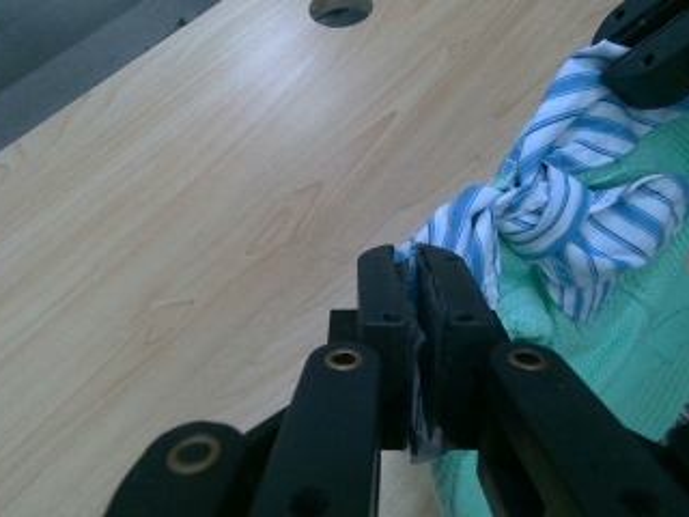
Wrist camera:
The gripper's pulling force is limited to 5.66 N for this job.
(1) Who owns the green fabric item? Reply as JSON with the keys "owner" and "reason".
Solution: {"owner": null, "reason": "The photo doesn't show who owns it."}
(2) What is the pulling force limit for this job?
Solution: The pulling force limit is 5.66 N.
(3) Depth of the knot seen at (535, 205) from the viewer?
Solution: 10.8 cm
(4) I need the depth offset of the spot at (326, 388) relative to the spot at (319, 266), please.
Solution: -18.6 cm
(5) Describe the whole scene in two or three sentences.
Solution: Black gripper jaws hold one end of a blue and white striped cloth that is tied in a knot. The cloth lies over a green textured fabric on a light wood-grain surface, and another black gripper-like part is at the top right. A round hole is visible in the surface near the top, with a grey area beyond its edge.
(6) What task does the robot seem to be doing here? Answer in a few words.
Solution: Tying or untying knotted fabric
